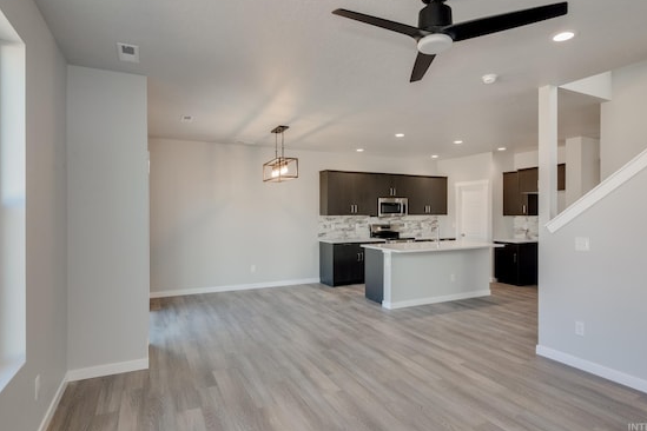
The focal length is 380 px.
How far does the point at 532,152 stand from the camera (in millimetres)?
7369

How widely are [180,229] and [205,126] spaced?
196 centimetres

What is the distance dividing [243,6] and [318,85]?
1.45 meters

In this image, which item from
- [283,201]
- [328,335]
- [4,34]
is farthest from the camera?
[283,201]

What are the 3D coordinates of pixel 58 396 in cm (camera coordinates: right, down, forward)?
(-195, 134, 286)

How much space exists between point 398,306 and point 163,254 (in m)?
3.93

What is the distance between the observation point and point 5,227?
6.77ft

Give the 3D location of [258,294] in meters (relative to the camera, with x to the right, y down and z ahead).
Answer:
(-1.09, 1.36, 6.45)

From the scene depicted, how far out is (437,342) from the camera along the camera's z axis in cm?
404

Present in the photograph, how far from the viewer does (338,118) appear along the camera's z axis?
195 inches

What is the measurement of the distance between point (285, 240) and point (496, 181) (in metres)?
4.57

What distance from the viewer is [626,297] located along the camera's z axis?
299 cm

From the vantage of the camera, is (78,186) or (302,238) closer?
(78,186)

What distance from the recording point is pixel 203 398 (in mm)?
2889

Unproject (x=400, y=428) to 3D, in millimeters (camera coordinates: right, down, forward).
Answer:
(503, 1389, 2435)

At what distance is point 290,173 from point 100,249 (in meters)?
4.38

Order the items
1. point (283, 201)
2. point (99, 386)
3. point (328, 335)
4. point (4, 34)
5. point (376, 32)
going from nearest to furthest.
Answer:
point (4, 34) → point (376, 32) → point (99, 386) → point (328, 335) → point (283, 201)

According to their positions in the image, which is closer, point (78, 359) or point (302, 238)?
point (78, 359)

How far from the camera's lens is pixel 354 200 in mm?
7574

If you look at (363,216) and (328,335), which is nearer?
(328,335)

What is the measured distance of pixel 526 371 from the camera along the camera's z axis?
128 inches

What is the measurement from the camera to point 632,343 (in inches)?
116

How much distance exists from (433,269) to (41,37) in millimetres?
5228
